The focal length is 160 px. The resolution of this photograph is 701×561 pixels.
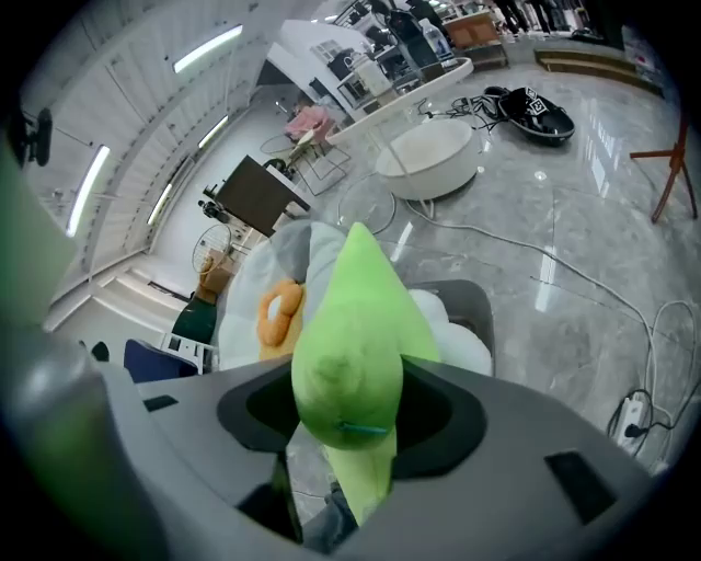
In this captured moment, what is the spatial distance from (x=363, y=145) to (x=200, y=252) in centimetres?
561.6

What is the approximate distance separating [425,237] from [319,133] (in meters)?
2.718

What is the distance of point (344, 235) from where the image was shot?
1.788 ft

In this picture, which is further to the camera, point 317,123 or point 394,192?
point 317,123

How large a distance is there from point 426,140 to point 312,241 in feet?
2.142

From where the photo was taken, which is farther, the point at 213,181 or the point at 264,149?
the point at 264,149

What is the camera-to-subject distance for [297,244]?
26.92 inches

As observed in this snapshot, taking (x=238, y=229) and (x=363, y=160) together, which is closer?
(x=363, y=160)

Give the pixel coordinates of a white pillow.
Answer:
[463, 348]

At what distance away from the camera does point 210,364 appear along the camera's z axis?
1701mm

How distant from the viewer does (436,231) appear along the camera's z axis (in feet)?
1.920

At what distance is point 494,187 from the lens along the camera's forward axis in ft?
1.578

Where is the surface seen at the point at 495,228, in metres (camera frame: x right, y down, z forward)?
(0.483, -0.158, 0.439)

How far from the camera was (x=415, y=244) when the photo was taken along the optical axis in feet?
2.041

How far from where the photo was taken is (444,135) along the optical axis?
19.66 inches

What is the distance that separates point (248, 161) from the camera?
3.526 feet

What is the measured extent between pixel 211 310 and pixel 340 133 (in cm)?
358.8

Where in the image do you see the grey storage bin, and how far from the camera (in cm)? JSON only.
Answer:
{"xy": [473, 295], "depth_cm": 23.9}

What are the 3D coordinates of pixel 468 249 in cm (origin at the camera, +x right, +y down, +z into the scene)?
(38.9, -8.8, 48.0)
